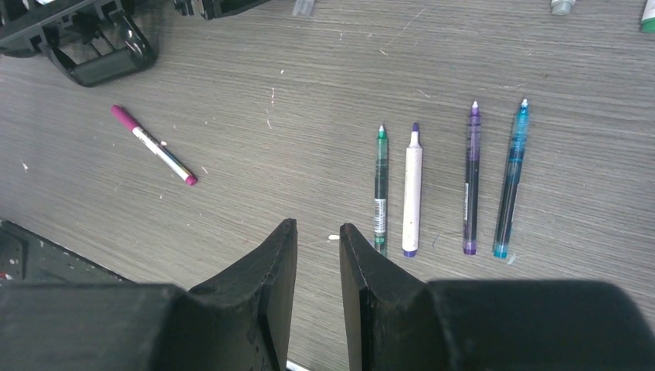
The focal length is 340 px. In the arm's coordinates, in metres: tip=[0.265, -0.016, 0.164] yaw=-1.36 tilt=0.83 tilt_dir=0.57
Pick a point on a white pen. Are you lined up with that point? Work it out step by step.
White pen: pixel (415, 151)
Where the gripper would land if lowered vertically: (381, 193)
Offset right in the picture ≈ 0.027 m
Offset up in the picture ≈ 0.036 m
Picture right, in the arm's axes = (cos(yaw), sin(yaw)) = (cos(-1.36), sin(-1.36)) = (0.209, -0.978)
Picture up, in the arm's axes = (-sin(yaw), cos(yaw)) = (0.978, 0.209)
Move = offset right * picture right + offset up * picture up = 0.027 * (0.209, -0.978) + 0.036 * (0.978, 0.209) = (0.041, -0.019) m
Goal = tip + move = (0.265, -0.016) + (0.041, -0.019) = (0.306, -0.035) m
Length of the move = sqrt(0.041^2 + (-0.019)^2) = 0.045 m
Lined up (within 0.02 m)? 0.045 >= 0.02, so no
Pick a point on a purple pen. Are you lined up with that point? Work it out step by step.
Purple pen: pixel (473, 117)
Where the gripper would land if lowered vertically: (381, 193)
Offset right in the picture ≈ 0.069 m
Offset up in the picture ≈ 0.061 m
Picture right, in the arm's axes = (cos(yaw), sin(yaw)) = (cos(-1.36), sin(-1.36)) = (0.209, -0.978)
Picture up, in the arm's axes = (-sin(yaw), cos(yaw)) = (0.978, 0.209)
Move = offset right * picture right + offset up * picture up = 0.069 * (0.209, -0.978) + 0.061 * (0.978, 0.209) = (0.074, -0.055) m
Goal = tip + move = (0.265, -0.016) + (0.074, -0.055) = (0.339, -0.071) m
Length of the move = sqrt(0.074^2 + (-0.055)^2) = 0.092 m
Lined up (within 0.02 m)? 0.092 >= 0.02, so no
